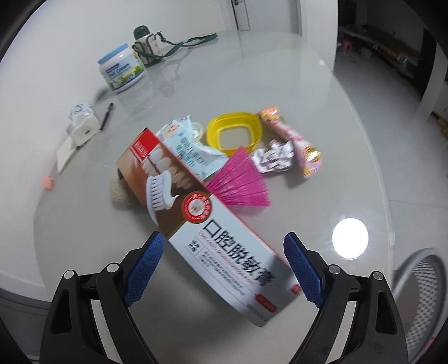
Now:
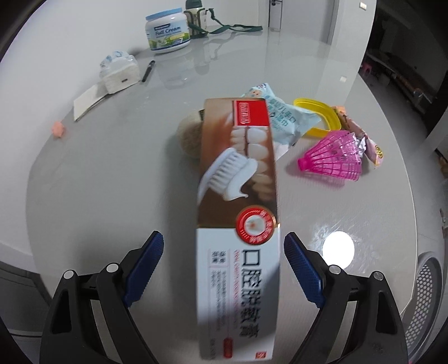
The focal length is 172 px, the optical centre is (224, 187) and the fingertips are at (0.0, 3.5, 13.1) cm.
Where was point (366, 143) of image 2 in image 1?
[293, 148]
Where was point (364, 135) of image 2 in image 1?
[290, 138]
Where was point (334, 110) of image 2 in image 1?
[259, 116]
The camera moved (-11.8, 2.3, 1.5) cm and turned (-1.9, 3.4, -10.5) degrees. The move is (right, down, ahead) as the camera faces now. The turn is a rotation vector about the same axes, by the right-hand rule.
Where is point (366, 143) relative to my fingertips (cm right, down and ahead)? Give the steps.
In image 1: (293, 148)
Lens distortion: too large to triangulate
Depth by eye ≈ 16.8 cm
Right of the camera ≈ 19.2 cm
Down from the camera ≈ -6.0 cm
Offset = (right, down, depth) − fingertips = (19.2, -6.0, 16.8) − (0.0, 3.5, 13.1) = (19.2, -9.5, 3.7) cm
Would closing now pinch that exact spot? no
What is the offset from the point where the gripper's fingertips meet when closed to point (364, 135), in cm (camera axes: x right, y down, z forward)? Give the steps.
In image 1: (290, 138)
Lens distortion: too large to triangulate
Depth by eye ≈ 17.1 cm
Right of the camera ≈ 19.3 cm
Down from the camera ≈ -7.2 cm
Offset = (right, down, depth) − fingertips = (19.3, -7.2, 17.1) − (0.0, 3.5, 13.1) = (19.3, -10.7, 4.0) cm
Would closing now pinch that exact spot? no
